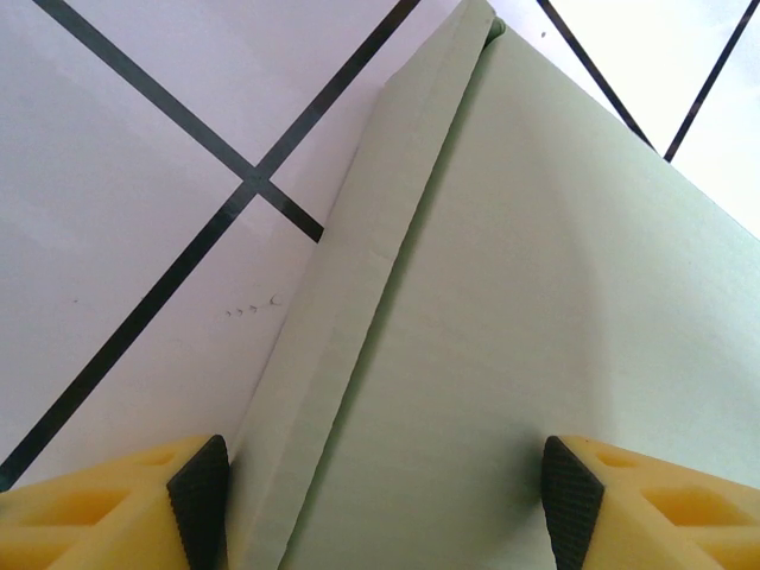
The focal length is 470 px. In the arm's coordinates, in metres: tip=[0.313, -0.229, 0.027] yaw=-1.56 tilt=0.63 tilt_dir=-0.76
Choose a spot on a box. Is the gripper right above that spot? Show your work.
Box: pixel (499, 334)
Going straight down, the gripper lands at: (384, 458)
Gap right in the picture ≈ 0.018 m
Gap up in the picture ≈ 0.025 m
Picture right, in the arm's axes = (cos(yaw), sin(yaw)) = (cos(-1.56), sin(-1.56)) = (0.011, -1.000)
Picture up, in the arm's axes = (-sin(yaw), cos(yaw)) = (1.000, 0.011)
Move = gap right · picture right + gap up · picture up = 0.018 · (0.011, -1.000) + 0.025 · (1.000, 0.011) = (0.025, -0.018) m
Target = tip + move = (0.313, -0.229) + (0.025, -0.018) = (0.338, -0.247) m
Length of the move = √(0.025² + (-0.018)²) = 0.031 m
Lined up (within 0.02 m)? 0.031 ≥ 0.02, so no
